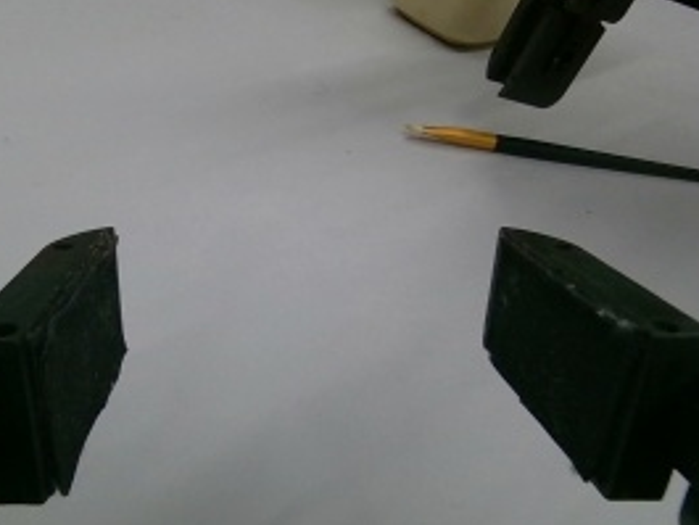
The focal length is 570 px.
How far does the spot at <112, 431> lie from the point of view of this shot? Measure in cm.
14.6 centimetres

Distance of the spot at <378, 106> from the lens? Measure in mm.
302 millimetres

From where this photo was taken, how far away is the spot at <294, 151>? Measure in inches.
10.2 inches

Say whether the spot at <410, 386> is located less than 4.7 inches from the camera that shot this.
no

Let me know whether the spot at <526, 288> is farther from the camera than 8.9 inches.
no

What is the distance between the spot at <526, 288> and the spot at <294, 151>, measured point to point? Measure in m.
0.178 metres

